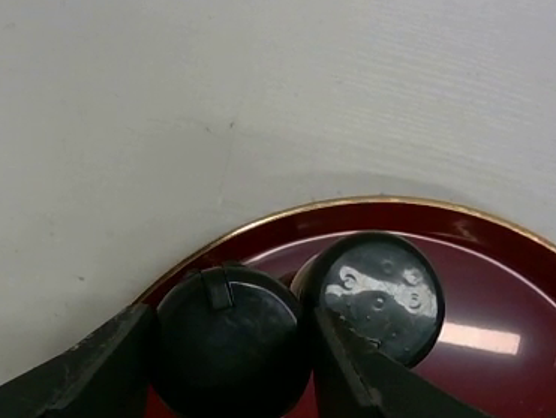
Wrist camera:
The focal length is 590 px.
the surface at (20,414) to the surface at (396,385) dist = 0.06 m.
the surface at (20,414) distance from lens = 0.08 m.
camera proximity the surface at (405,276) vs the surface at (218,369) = The surface at (218,369).
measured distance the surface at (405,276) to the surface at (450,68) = 0.17 m.
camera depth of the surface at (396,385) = 0.09 m.
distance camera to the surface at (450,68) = 0.30 m.
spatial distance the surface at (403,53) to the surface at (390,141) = 0.05 m.
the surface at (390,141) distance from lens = 0.29 m.
